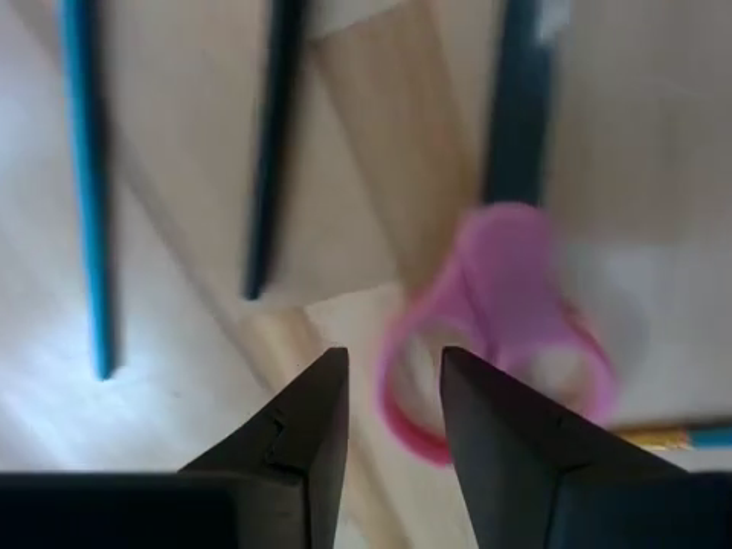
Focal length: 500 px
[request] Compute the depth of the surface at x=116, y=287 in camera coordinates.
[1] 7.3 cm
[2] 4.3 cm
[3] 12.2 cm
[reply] 3
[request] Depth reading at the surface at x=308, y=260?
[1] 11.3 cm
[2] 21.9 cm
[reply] 1
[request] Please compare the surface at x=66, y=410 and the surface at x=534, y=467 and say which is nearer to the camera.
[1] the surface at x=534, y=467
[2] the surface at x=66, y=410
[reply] 1
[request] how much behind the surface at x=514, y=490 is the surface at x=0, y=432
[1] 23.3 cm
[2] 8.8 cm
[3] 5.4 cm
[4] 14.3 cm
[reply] 2
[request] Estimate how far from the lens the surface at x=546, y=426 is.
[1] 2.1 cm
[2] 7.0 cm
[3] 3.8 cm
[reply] 2
